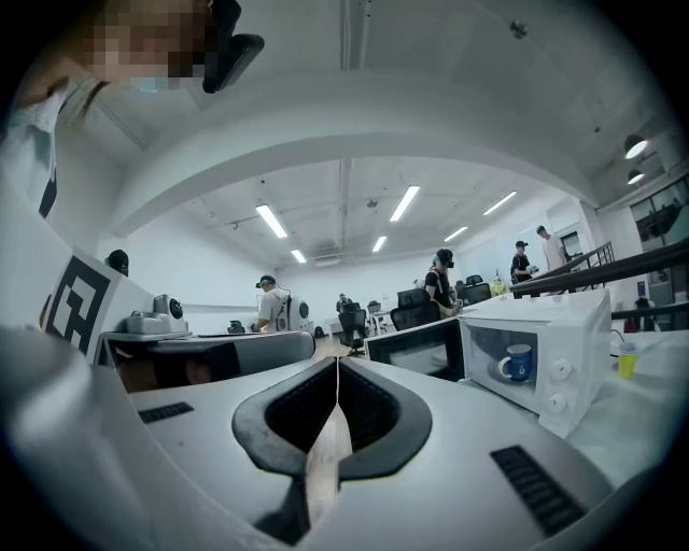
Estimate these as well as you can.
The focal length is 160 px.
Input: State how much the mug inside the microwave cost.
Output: I can't tell what the mug cost from a photo.
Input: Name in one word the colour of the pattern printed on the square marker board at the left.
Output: Black
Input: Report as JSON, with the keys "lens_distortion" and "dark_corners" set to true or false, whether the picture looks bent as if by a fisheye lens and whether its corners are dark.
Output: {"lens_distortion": true, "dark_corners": true}
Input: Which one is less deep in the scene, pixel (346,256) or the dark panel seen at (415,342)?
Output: the dark panel seen at (415,342)
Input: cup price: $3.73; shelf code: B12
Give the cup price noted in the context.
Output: It's $3.73.
